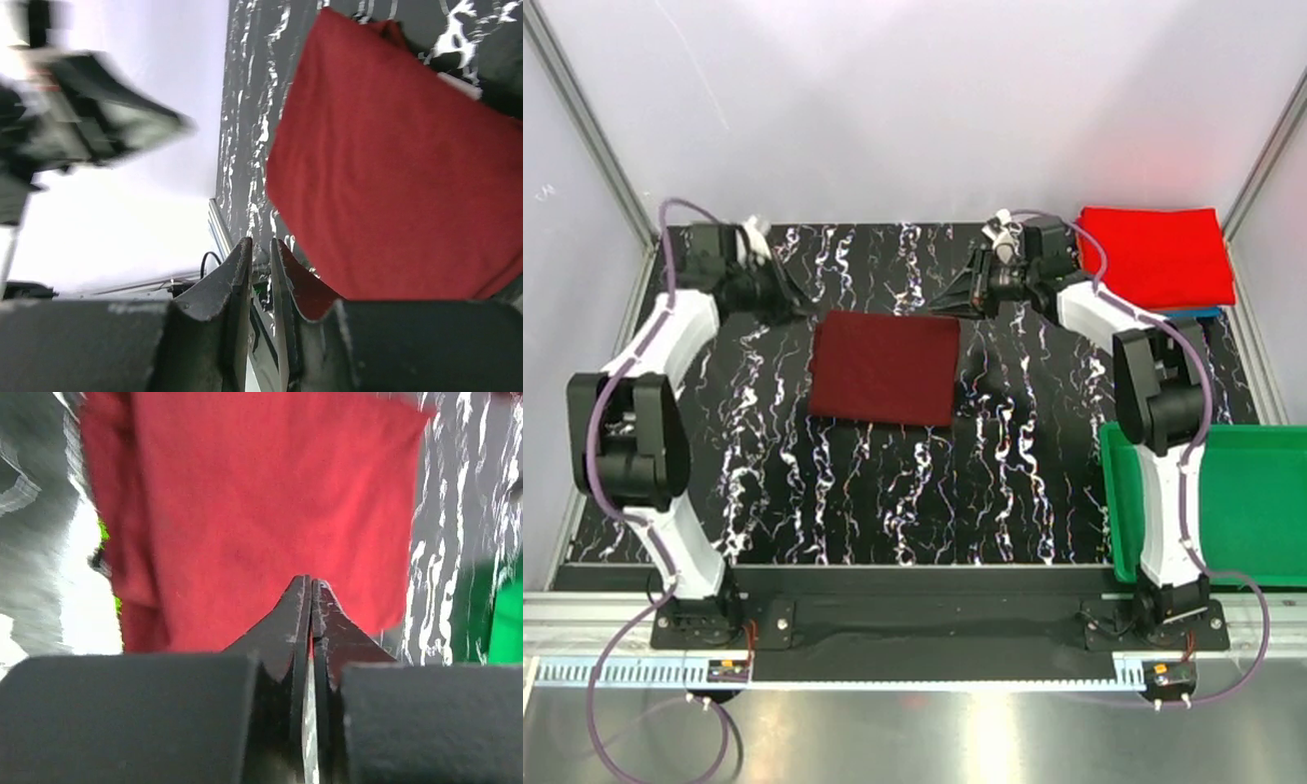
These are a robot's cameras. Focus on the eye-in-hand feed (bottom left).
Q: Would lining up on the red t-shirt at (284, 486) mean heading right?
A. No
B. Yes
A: A
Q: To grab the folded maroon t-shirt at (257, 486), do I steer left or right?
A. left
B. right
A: A
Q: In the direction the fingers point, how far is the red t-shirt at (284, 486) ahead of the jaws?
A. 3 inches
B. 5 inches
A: B
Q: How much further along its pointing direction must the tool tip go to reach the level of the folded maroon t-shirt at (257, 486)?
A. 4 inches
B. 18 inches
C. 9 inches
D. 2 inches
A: A
